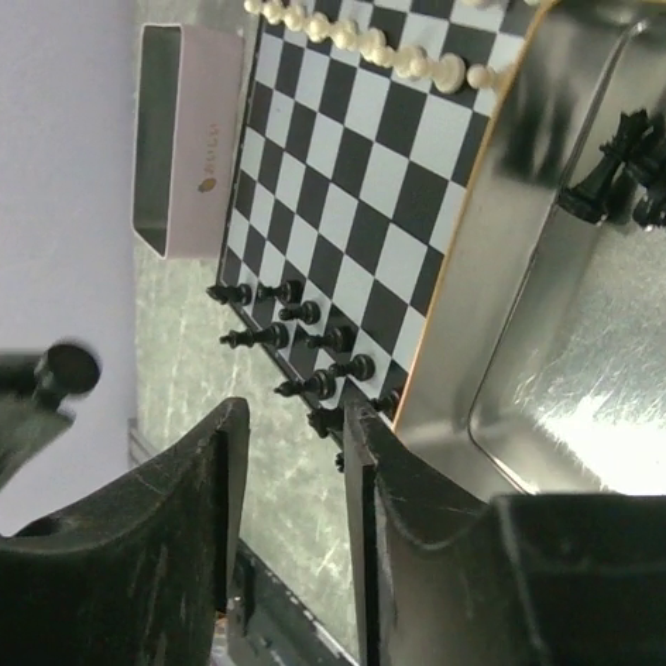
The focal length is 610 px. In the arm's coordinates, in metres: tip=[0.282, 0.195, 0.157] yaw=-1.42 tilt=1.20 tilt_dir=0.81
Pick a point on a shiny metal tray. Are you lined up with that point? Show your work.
Shiny metal tray: at (597, 391)
Spot straight below the gripper: (636, 378)
Error right in the picture ≈ -0.016 m
Error up in the picture ≈ -0.007 m
Picture right, in the arm's axes = (cos(yaw), sin(yaw)) = (cos(-1.42), sin(-1.42)) = (0.150, -0.989)
Picture up, in the arm's axes = (-sin(yaw), cos(yaw)) = (0.989, 0.150)
Move = error right × picture right + error up × picture up = -0.016 × (0.150, -0.989) + (-0.007) × (0.989, 0.150) = (-0.009, 0.015) m
New position = tip + move = (0.282, 0.195) + (-0.009, 0.015) = (0.273, 0.210) m
Length of the move = √((-0.009)² + 0.015²) = 0.017 m
Lined up (within 0.02 m)? 0.017 < 0.02, so yes
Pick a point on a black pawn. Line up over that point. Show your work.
Black pawn: at (584, 196)
Spot straight below the gripper: (636, 378)
Error right in the picture ≈ -0.011 m
Error up in the picture ≈ 0.066 m
Picture right, in the arm's axes = (cos(yaw), sin(yaw)) = (cos(-1.42), sin(-1.42)) = (0.150, -0.989)
Picture up, in the arm's axes = (-sin(yaw), cos(yaw)) = (0.989, 0.150)
Move = error right × picture right + error up × picture up = -0.011 × (0.150, -0.989) + 0.066 × (0.989, 0.150) = (0.064, 0.021) m
New position = tip + move = (0.282, 0.195) + (0.064, 0.021) = (0.346, 0.216) m
Length of the move = √(0.064² + 0.021²) = 0.067 m
Lined up already (within 0.02 m)? 0.067 ≥ 0.02, so no
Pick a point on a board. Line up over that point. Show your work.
Board: at (360, 141)
Spot straight below the gripper: (636, 378)
Error right in the picture ≈ -0.149 m
Error up in the picture ≈ 0.118 m
Picture right, in the arm's axes = (cos(yaw), sin(yaw)) = (cos(-1.42), sin(-1.42)) = (0.150, -0.989)
Picture up, in the arm's axes = (-sin(yaw), cos(yaw)) = (0.989, 0.150)
Move = error right × picture right + error up × picture up = -0.149 × (0.150, -0.989) + 0.118 × (0.989, 0.150) = (0.094, 0.165) m
New position = tip + move = (0.282, 0.195) + (0.094, 0.165) = (0.376, 0.360) m
Length of the move = √(0.094² + 0.165²) = 0.190 m
Lined up already (within 0.02 m)? 0.190 ≥ 0.02, so no
